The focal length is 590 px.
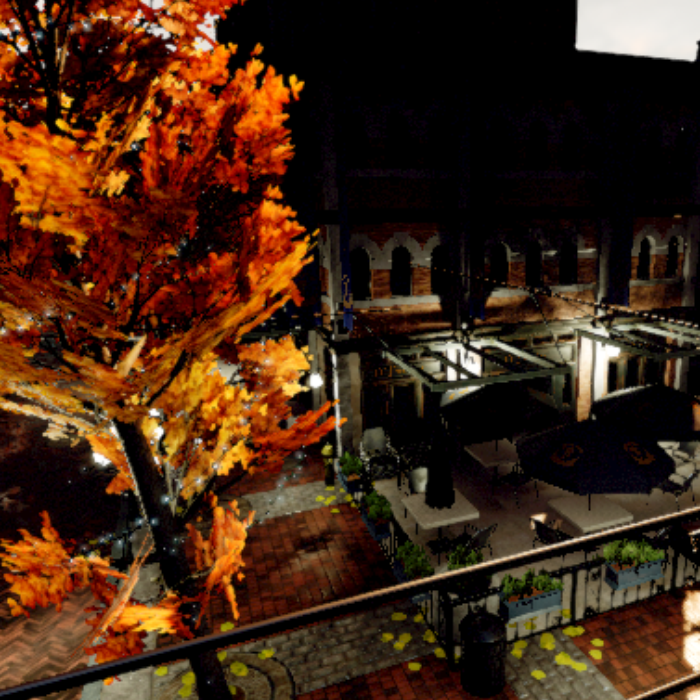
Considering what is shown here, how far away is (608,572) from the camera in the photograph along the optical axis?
862cm

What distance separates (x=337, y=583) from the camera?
413 inches

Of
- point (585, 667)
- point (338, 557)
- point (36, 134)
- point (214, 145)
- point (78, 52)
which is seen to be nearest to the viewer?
point (36, 134)

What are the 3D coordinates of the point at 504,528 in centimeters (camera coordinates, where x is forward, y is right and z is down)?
(1168, 317, 360)

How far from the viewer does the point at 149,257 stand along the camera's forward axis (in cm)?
604

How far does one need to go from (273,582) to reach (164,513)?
4221mm

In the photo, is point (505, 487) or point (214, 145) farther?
point (505, 487)

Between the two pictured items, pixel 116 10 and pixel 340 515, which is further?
pixel 340 515

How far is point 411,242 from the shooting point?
13.3 metres

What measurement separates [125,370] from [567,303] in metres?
11.1

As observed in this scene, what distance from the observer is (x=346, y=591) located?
33.7 ft

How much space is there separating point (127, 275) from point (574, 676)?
24.9 ft

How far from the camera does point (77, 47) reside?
7.43 m

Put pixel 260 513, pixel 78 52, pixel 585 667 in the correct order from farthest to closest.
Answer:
pixel 260 513 → pixel 585 667 → pixel 78 52

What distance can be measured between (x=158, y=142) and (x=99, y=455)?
5171 millimetres

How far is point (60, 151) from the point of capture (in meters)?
4.69

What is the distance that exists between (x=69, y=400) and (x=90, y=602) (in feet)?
21.1

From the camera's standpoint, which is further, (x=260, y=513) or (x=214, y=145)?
(x=260, y=513)

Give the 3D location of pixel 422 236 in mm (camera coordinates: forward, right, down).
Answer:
(13396, 1724, -2571)

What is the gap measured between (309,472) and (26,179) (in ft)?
36.4

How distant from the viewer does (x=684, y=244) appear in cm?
1526

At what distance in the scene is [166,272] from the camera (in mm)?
9311

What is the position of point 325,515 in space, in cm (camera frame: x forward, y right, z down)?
(1288, -42, 353)
